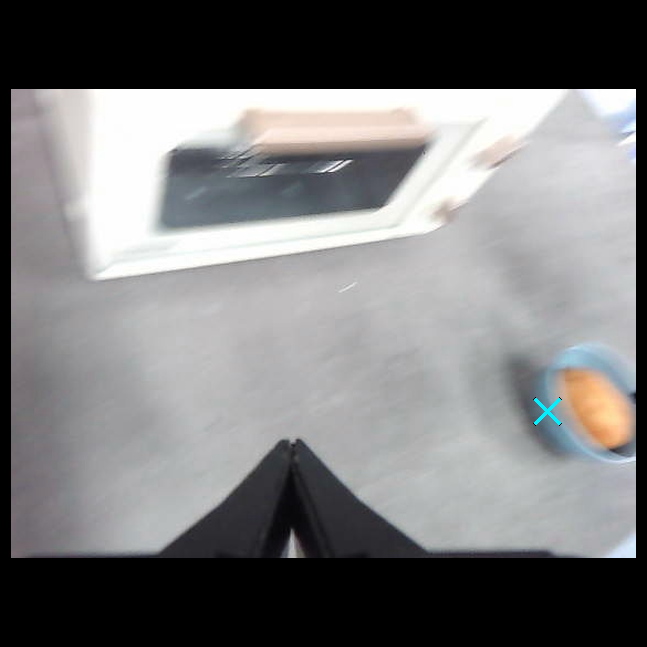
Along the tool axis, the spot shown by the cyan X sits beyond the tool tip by 33.9 centimetres.
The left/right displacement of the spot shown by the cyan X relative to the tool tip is 25.0 centimetres to the right.
